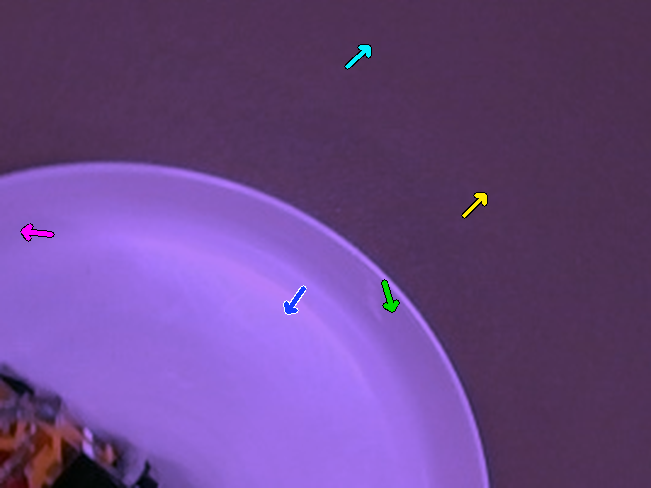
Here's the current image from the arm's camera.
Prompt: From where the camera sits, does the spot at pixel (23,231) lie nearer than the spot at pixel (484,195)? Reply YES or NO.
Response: YES.

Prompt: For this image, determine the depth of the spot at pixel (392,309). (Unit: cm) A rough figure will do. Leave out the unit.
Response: 23

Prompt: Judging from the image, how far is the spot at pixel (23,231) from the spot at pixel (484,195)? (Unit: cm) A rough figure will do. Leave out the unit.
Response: 12

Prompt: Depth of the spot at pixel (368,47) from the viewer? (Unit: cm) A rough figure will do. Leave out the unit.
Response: 24

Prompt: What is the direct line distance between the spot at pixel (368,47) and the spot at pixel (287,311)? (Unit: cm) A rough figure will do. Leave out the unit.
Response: 7

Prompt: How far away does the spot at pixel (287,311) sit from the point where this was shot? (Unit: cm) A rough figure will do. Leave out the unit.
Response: 23

